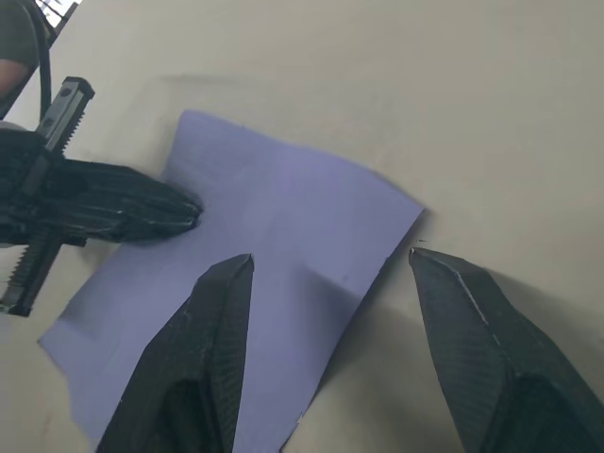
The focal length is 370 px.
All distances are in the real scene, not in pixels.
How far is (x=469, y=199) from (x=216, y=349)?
8.1cm

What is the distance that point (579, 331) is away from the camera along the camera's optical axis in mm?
83

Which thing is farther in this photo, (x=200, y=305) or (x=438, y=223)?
(x=438, y=223)

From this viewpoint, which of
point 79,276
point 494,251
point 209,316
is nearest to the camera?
point 209,316

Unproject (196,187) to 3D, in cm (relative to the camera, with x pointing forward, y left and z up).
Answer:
(17.5, 5.0, 1.7)

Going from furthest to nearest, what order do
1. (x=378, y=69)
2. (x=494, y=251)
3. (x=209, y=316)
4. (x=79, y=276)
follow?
1. (x=79, y=276)
2. (x=378, y=69)
3. (x=494, y=251)
4. (x=209, y=316)

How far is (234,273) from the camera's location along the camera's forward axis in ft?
0.27

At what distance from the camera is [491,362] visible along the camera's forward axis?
6.2 centimetres

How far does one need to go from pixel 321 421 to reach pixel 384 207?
2.57 inches

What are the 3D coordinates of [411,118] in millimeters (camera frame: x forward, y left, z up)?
(127, -37, 36)

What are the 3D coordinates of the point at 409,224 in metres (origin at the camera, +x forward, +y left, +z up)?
(0.111, -0.032, 0.000)

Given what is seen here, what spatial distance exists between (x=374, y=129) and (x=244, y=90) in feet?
0.29

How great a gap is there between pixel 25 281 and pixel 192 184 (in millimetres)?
85

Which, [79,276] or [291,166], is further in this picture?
[79,276]

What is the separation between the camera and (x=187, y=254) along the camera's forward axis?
0.16 m

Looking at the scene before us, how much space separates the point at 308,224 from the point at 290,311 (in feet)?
0.10

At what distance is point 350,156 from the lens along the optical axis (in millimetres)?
133

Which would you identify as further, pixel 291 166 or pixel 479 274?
pixel 291 166

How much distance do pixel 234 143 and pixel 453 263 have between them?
122 mm

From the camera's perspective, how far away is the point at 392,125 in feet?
0.43

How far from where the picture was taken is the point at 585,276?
8.6 cm

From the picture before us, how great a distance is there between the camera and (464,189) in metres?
0.11

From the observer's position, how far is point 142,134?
0.24m
